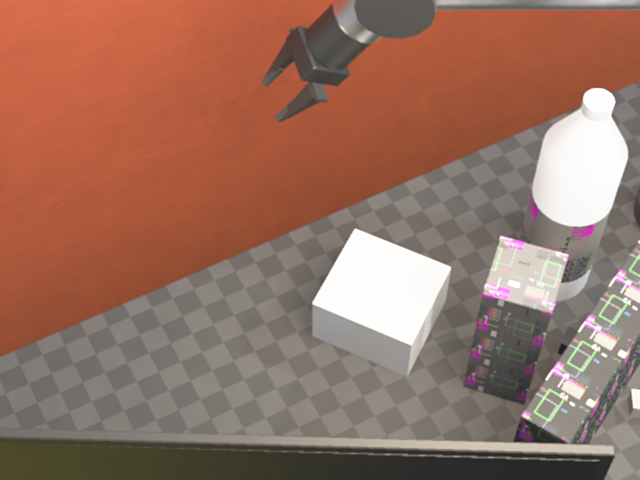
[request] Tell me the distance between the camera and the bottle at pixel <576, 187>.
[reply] Maybe 1.33 m.
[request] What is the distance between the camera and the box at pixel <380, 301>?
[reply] The depth is 1.42 m.
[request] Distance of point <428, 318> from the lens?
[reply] Estimated at 1.44 m.
